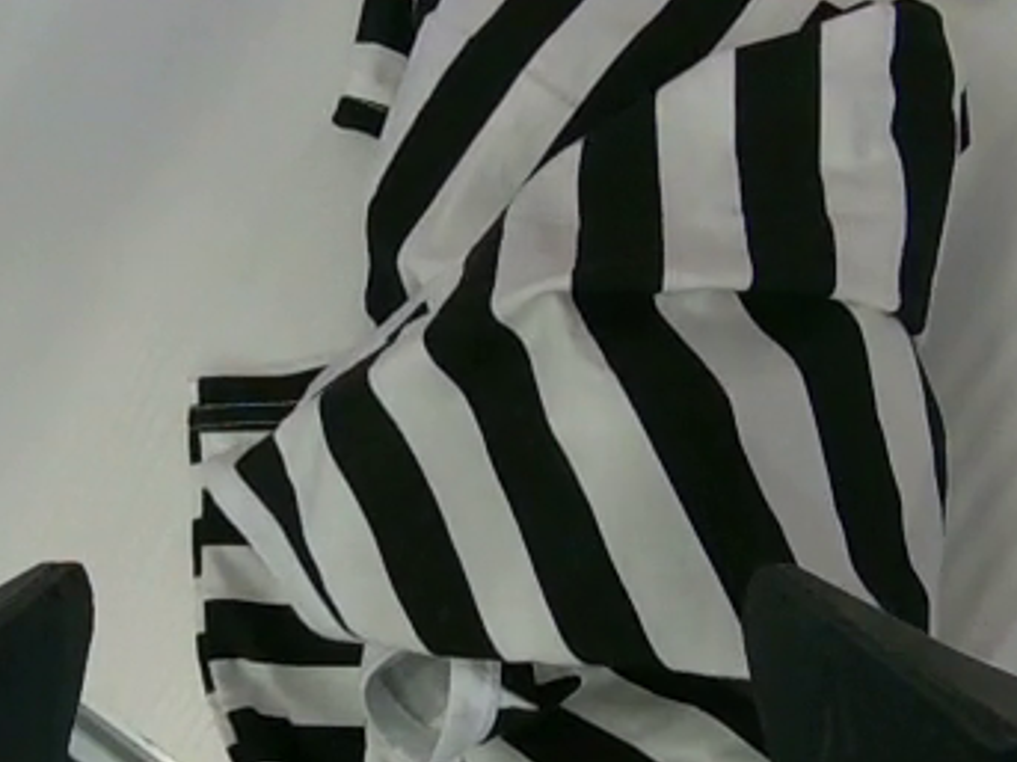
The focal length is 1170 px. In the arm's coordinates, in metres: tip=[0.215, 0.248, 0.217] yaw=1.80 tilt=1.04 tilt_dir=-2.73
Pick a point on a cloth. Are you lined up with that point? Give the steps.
Cloth: at (635, 386)
Spot straight below the gripper: (568, 599)
Gap right in the image ≈ 0.017 m
Gap up in the image ≈ 0.045 m
Image right, in the arm's axes = (cos(yaw), sin(yaw)) = (cos(1.80), sin(1.80)) = (-0.227, 0.974)
Image up, in the arm's axes = (-sin(yaw), cos(yaw)) = (-0.974, -0.227)
Move = gap right × image right + gap up × image up = 0.017 × (-0.227, 0.974) + 0.045 × (-0.974, -0.227) = (-0.048, 0.006) m
New position = tip + move = (0.215, 0.248) + (-0.048, 0.006) = (0.167, 0.254) m
Distance to move = √((-0.048)² + 0.006²) = 0.048 m
Lined up (within 0.02 m)? 0.048 ≥ 0.02, so no
